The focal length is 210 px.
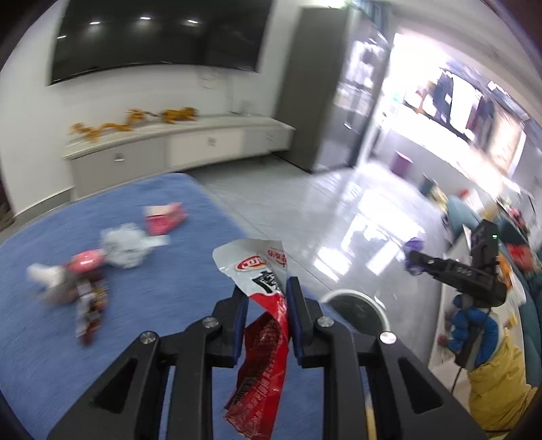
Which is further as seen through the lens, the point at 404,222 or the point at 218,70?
the point at 404,222

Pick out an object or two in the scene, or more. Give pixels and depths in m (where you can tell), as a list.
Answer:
- silvery crumpled wrapper (126, 245): 0.269 m
- white-rimmed bin (356, 304): 0.599 m
- red-and-white snack wrapper (267, 325)
- blue rug (135, 270): 0.271 m
- pink packet (164, 220): 0.339 m
- yellow sleeve (498, 389)

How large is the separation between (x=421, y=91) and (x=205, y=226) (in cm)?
398.8

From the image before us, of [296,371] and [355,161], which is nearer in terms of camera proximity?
[296,371]

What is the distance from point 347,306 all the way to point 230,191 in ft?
3.511

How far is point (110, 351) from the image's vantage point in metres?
0.170

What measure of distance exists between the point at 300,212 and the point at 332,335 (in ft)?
4.395

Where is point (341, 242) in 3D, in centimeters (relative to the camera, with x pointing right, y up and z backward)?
(45.6, -9.0, -123.1)

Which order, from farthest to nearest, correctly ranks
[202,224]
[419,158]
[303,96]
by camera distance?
[419,158]
[303,96]
[202,224]

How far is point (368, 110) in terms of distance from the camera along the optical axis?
6.548ft

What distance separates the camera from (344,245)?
121.7 cm

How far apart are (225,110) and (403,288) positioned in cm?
186.5

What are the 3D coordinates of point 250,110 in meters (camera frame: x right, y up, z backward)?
(-0.160, 1.093, -1.719)

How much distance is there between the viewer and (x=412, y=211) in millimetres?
2020

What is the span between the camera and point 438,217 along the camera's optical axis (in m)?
2.177

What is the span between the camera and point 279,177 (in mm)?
1742

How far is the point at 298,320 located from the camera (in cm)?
8.1

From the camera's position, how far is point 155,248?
313mm
